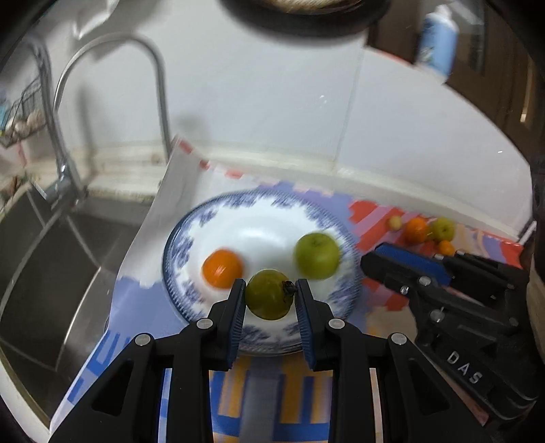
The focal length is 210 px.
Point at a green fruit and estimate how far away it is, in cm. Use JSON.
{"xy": [267, 300], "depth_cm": 10.3}
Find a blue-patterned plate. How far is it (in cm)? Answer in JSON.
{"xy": [191, 232], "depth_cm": 23.6}
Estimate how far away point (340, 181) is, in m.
0.308
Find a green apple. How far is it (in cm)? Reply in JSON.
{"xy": [316, 256], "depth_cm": 18.9}
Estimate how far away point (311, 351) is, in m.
0.069
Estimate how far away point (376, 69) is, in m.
0.187
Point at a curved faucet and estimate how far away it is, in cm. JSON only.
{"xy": [161, 85], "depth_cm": 15.8}
